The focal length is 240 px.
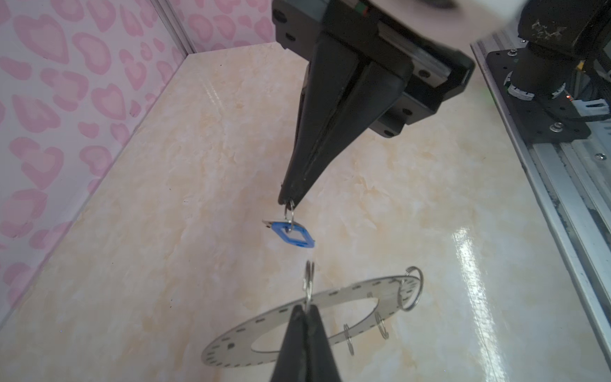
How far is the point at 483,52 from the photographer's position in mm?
434

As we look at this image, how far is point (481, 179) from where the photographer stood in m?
0.311

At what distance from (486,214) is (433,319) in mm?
137

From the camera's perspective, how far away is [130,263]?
353mm

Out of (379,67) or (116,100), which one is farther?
(116,100)

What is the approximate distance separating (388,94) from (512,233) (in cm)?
27.2

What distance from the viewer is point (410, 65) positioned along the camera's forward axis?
10.6 centimetres

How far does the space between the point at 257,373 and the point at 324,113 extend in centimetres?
26.3

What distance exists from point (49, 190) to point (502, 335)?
0.682m

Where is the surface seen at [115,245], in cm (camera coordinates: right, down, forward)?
(-30.2, 8.0, 37.7)

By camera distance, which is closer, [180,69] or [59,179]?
[59,179]

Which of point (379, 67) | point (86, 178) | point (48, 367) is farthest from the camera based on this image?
point (86, 178)

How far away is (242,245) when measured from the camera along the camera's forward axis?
0.333 meters

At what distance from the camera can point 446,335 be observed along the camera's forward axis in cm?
23.8

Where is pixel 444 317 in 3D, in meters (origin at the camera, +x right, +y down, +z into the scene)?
(0.143, 0.121, 0.245)

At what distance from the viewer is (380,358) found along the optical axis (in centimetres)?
23.9

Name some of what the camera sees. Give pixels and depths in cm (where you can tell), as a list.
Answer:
- key ring [381, 326]
- bench [158, 246]: 35.9 cm

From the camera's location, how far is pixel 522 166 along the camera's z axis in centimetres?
31.3
